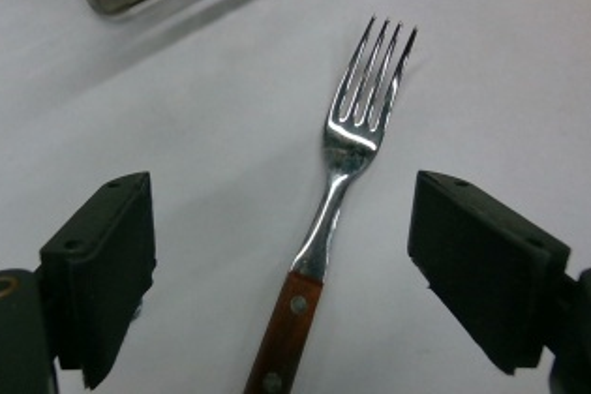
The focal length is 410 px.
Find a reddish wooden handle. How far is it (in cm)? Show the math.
Location: (272, 378)
Edges: (267, 331), (302, 344)
Apparent size = √((302 − 267)² + (344 − 331)²) = 37 px
Physical size ≈ 1.3 cm
Depth = focal length × physical size / apparent size = 410 × 1.3 / 37 = 14.4 cm
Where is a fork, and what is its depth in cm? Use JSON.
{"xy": [357, 121], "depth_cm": 16.8}
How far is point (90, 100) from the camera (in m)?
0.172
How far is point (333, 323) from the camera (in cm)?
14.8
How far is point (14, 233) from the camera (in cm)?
15.8
